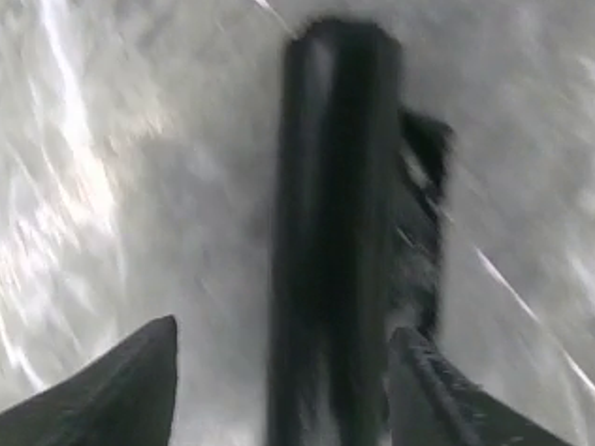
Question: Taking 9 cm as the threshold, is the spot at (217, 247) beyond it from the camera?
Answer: yes

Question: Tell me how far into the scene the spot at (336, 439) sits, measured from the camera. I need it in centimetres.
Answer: 17.6

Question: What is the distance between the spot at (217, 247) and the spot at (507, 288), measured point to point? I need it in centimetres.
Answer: 7.9

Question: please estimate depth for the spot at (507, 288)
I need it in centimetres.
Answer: 20.0

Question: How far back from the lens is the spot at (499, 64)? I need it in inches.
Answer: 7.5

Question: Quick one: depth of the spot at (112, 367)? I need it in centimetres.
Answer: 11.5

